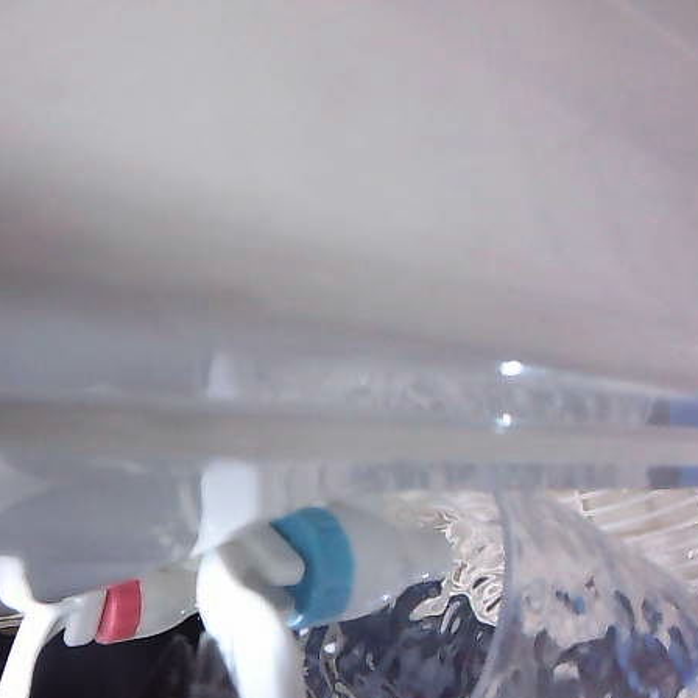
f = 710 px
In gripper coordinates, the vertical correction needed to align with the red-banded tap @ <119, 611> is 10.0 centimeters down.
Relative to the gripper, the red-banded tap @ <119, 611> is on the left.
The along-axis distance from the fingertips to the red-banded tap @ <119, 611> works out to 8.8 centimeters.
